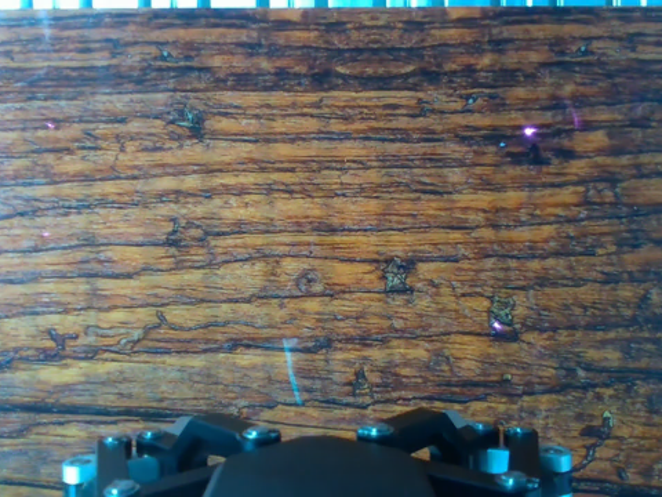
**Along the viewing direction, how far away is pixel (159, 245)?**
424 mm

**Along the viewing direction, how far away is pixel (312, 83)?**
426 mm

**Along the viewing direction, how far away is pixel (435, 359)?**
428 mm

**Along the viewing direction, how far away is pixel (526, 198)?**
428 mm

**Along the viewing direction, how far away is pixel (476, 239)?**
428 mm

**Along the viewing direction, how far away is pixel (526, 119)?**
428 mm

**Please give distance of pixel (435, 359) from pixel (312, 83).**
207 mm

